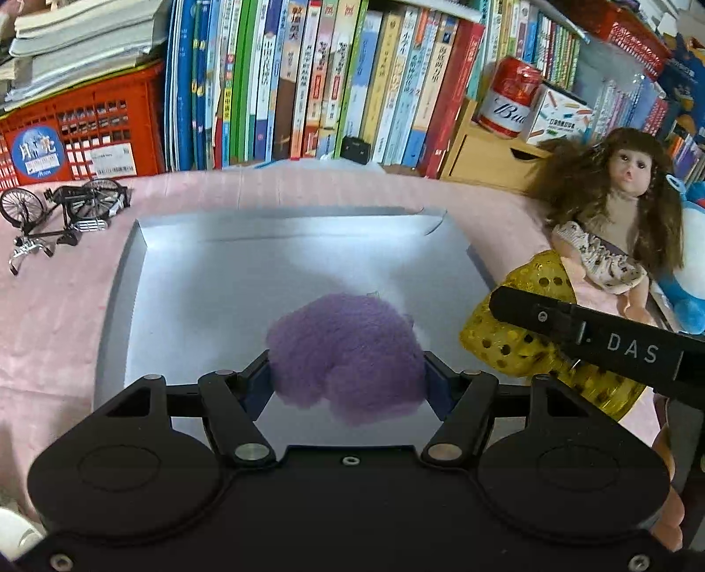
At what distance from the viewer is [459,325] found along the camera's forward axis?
0.265 m

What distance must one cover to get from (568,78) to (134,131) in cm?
63.3

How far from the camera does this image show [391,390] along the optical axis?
120mm

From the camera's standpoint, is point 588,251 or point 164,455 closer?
point 164,455

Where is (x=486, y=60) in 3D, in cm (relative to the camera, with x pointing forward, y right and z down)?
(34.7, 18.4, -29.4)

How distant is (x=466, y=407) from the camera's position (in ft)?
0.251

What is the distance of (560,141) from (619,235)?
17.0 cm

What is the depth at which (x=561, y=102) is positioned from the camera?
362 millimetres

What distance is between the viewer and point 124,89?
0.236 metres

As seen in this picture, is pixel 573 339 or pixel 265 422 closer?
pixel 573 339

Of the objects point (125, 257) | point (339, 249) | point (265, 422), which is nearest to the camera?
point (265, 422)

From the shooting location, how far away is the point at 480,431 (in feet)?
0.215

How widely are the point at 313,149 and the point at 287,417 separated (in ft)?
1.133

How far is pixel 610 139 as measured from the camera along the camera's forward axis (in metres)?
0.315

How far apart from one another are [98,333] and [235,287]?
12.2 centimetres

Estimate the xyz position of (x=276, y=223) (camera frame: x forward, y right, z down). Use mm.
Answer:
(283, -66, -47)

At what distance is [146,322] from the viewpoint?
21.2 cm

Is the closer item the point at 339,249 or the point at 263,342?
the point at 263,342

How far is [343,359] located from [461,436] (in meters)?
0.066

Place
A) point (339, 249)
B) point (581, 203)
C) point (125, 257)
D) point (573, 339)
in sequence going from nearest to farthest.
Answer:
point (573, 339) → point (125, 257) → point (339, 249) → point (581, 203)

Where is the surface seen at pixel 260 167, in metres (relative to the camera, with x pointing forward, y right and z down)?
(0.386, -0.113, -0.137)

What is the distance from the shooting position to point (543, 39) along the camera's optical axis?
0.338 m

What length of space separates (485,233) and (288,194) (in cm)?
23.5
